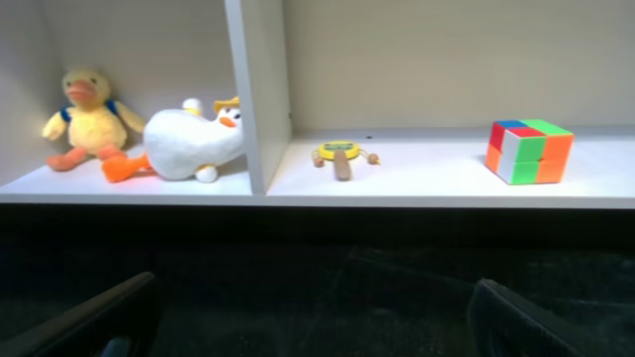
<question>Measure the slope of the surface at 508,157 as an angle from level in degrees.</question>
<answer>85</answer>
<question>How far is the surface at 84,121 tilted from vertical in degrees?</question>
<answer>30</answer>
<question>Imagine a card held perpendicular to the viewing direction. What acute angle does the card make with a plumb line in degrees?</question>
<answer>27</answer>
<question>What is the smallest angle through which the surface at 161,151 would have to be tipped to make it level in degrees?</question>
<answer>86</answer>
